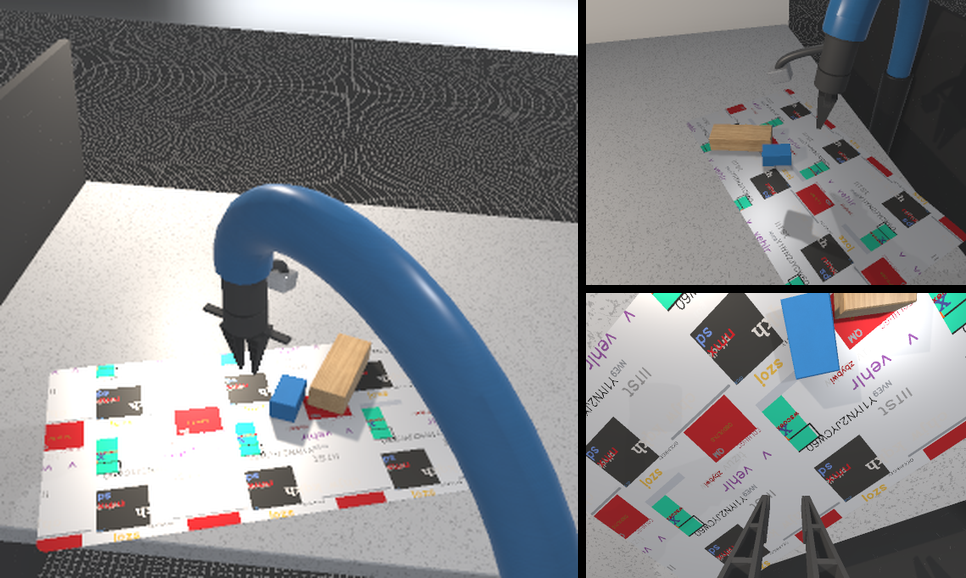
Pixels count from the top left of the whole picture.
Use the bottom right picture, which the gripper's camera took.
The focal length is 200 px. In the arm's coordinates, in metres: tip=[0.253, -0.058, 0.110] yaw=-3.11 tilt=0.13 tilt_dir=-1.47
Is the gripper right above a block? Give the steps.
Block: pixel (811, 333)
Where the gripper would land: (788, 424)
Offset right in the image ≈ 0.017 m
Offset up in the image ≈ 0.090 m
Image right, in the arm's axes = (cos(yaw), sin(yaw)) = (cos(-3.11), sin(-3.11)) = (-1.000, -0.032)
Image up, in the arm's axes = (-sin(yaw), cos(yaw)) = (0.032, -1.000)
Move = offset right × image right + offset up × image up = 0.017 × (-1.000, -0.032) + 0.090 × (0.032, -1.000) = (-0.014, -0.091) m
Target = tip + move = (0.253, -0.058) + (-0.014, -0.091) = (0.239, -0.149) m
Length of the move = √((-0.014)² + (-0.091)²) = 0.092 m
Lined up (within 0.02 m)? 0.092 ≥ 0.02, so no
